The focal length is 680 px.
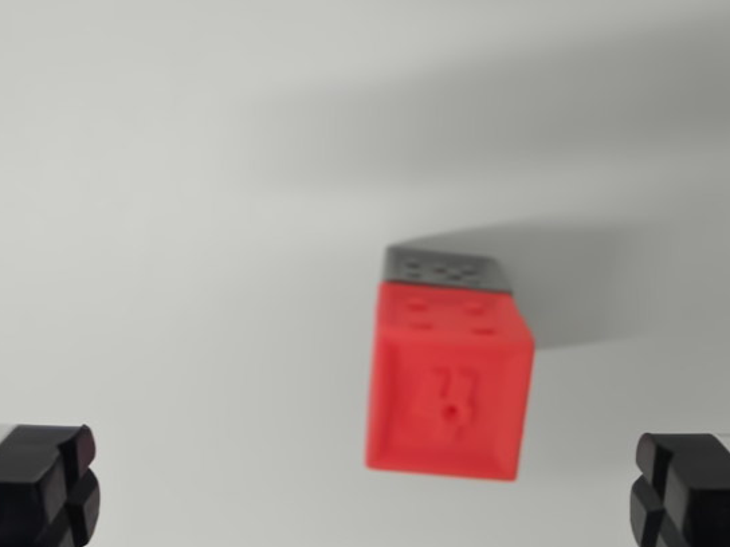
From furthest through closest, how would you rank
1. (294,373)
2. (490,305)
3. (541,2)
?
(294,373) > (541,2) > (490,305)

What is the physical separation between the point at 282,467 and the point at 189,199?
0.147m

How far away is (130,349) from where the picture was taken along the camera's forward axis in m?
0.346

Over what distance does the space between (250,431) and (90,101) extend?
7.02 inches

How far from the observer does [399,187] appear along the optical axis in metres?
0.319

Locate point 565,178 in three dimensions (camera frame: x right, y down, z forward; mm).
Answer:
(93, -44, 315)

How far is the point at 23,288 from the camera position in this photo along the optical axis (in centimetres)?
33.9

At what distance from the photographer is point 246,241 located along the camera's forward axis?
330mm

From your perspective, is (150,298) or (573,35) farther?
(150,298)

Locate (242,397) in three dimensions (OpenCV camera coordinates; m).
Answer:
(-0.063, 0.064, 0.351)

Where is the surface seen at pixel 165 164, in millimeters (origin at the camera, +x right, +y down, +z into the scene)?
(-93, -51, 321)

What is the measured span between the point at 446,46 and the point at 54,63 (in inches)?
6.94

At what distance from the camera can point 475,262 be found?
325 mm

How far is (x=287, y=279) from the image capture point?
1.095ft

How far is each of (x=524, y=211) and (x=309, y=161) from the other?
4.09 inches

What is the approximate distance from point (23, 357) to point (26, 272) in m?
0.045

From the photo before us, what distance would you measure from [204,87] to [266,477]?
200mm

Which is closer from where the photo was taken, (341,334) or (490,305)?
(490,305)

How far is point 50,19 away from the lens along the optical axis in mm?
306

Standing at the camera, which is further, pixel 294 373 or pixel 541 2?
pixel 294 373

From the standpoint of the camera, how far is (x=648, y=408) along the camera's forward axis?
343mm

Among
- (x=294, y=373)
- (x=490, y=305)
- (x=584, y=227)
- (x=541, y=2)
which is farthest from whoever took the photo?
(x=294, y=373)

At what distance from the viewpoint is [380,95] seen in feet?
1.013
